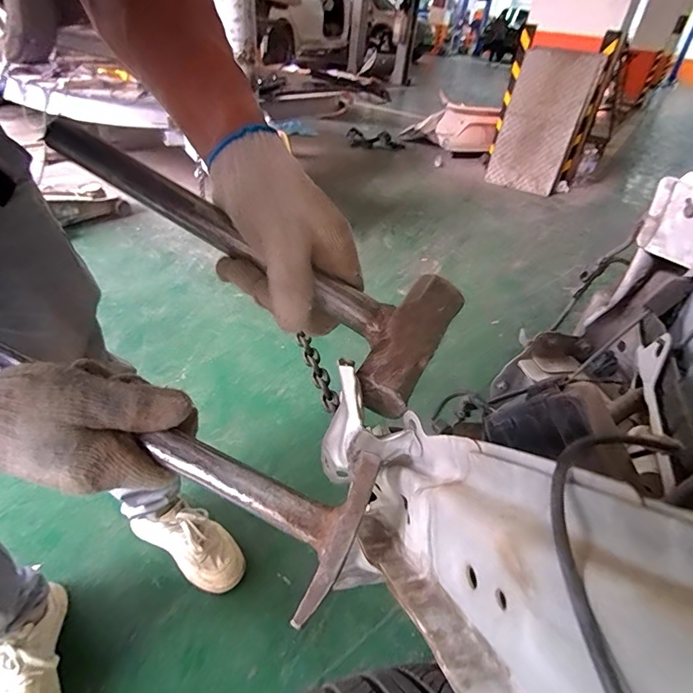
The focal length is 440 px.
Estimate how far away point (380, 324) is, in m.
0.287
